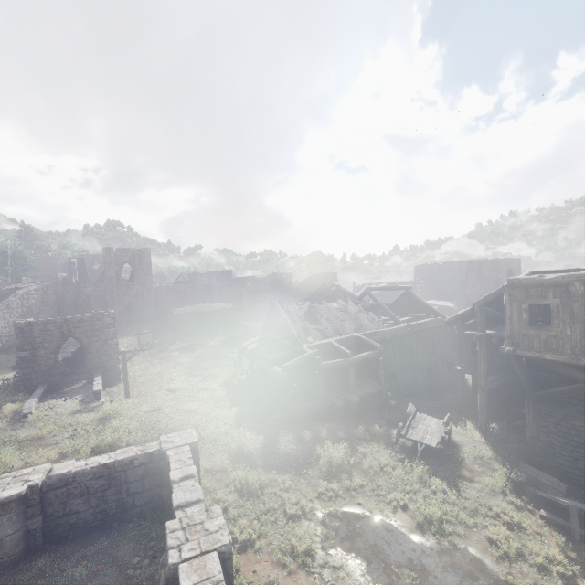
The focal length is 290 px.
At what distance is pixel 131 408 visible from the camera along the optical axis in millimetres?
17797

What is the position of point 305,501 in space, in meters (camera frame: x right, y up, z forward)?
(0.51, -7.98, 11.17)

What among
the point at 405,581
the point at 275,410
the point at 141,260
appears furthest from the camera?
the point at 141,260

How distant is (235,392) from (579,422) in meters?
19.4

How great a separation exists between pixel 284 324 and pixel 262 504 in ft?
40.5

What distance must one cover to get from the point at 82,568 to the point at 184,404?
11.6 meters

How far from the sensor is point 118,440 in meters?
14.2

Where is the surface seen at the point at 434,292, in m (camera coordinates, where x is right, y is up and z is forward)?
(28.66, 0.09, 58.97)

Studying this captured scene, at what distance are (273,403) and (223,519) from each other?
435 inches

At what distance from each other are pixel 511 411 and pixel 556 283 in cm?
1177

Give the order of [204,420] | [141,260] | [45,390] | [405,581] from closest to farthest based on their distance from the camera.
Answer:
1. [405,581]
2. [204,420]
3. [45,390]
4. [141,260]

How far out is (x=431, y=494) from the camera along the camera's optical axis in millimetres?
11664

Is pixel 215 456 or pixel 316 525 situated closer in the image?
pixel 316 525

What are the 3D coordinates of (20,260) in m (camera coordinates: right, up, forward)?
(-40.73, 4.86, 43.81)

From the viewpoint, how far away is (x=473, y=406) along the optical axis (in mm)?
20594

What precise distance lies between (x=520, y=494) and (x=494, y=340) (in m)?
6.50

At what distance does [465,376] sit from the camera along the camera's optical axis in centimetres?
2736

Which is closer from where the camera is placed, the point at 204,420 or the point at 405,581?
the point at 405,581

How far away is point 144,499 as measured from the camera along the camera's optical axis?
1041cm

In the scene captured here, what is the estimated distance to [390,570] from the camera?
336 inches

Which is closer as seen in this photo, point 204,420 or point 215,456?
point 215,456

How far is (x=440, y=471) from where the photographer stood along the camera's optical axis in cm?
1309

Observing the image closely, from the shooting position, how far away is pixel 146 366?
28078 mm
